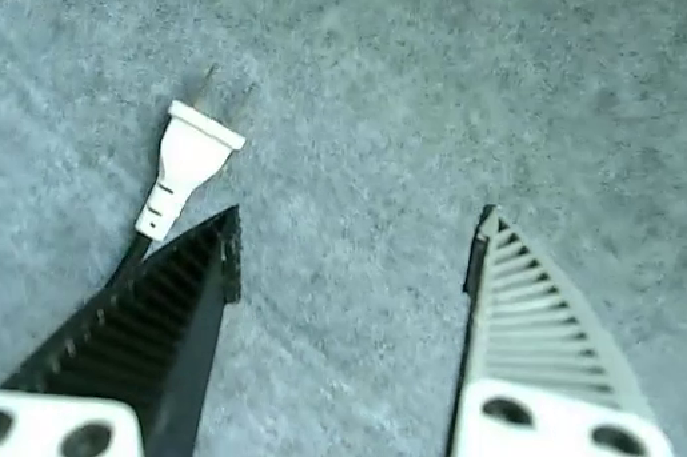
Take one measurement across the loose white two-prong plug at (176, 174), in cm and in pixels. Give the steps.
Physical span ≈ 3.9 cm
Opposite edges: (141, 234), (210, 119)
Apparent span = √((210 − 141)² + (234 − 119)²) = 134 px
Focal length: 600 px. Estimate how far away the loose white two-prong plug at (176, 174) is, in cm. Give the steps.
Distance from the camera = focal length × physical span ÷ apparent span = 600 × 3.9 ÷ 134 = 17.5 cm
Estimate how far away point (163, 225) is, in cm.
17.4
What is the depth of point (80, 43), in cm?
18.1
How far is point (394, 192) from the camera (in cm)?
18.6
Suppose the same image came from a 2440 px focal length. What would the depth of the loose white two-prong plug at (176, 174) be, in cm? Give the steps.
Distance from the camera = focal length × physical span ÷ apparent span = 2440 × 3.9 ÷ 134 = 71.0 cm
